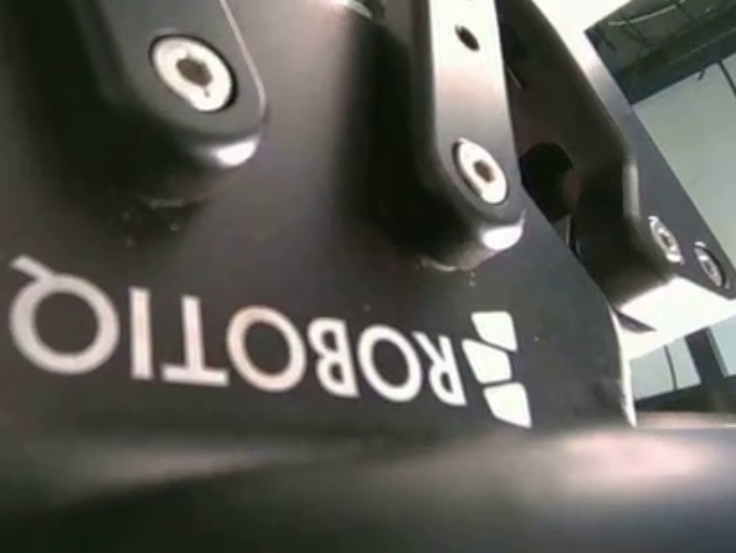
Input: what depth is point x=130, y=263 at
Roughly is fine.
Output: Maybe 6cm.
Input: i need the depth for point x=76, y=150
Roughly is fine.
Output: About 6cm from the camera.
Input: Now find how far point x=27, y=516 is from point x=130, y=263. Roughly is fine.
Output: Straight line: 2cm.
Input: What's the as-the-crow-flies distance from point x=252, y=424 to point x=74, y=89? Roughly is fine.
Output: They're about 3cm apart.
Input: Could you work out the distance between point x=108, y=420 and point x=33, y=105? Roughly is fine.
Output: About 3cm apart.
Input: Check: point x=74, y=89 nearer than 13cm to camera?
Output: Yes.
